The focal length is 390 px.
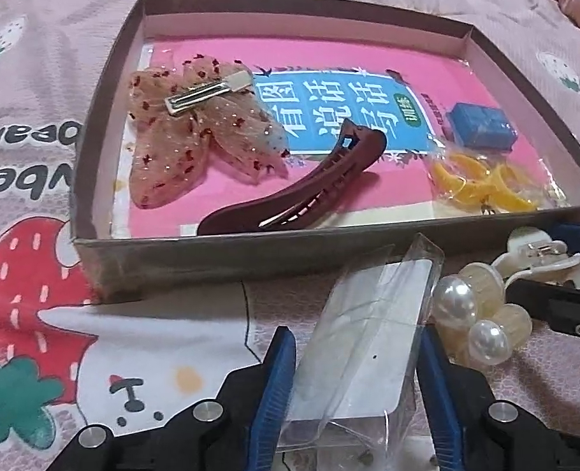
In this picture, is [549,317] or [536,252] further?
[536,252]

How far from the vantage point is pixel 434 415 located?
84 mm

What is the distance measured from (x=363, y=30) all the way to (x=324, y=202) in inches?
8.10

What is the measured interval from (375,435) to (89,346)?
11.0cm

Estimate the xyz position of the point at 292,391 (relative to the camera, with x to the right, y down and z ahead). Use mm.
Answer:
(0, 46, 112)

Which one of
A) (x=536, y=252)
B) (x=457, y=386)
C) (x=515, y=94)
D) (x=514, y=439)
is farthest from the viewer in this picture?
(x=515, y=94)

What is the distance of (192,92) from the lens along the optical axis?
189mm

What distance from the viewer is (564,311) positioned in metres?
0.125

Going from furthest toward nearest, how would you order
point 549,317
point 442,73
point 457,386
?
point 442,73
point 549,317
point 457,386

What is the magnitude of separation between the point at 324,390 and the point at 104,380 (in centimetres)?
8.4

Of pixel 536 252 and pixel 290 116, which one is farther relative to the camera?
pixel 290 116

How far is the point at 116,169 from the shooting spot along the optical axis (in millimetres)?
190

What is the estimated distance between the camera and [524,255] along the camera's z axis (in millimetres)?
159

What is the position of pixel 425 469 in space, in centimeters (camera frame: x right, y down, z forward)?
(4.6, 8.5, 11.7)

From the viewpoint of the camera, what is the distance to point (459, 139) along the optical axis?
23.1 centimetres

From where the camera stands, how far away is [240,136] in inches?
7.36

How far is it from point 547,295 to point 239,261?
0.408ft

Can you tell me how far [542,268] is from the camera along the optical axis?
6.01 inches

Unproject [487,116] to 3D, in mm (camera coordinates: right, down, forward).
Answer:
(129, -81, 229)

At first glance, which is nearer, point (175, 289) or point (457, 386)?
point (457, 386)

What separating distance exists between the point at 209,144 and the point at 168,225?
0.148 feet

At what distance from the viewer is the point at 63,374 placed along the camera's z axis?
127mm

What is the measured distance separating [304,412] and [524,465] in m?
0.064
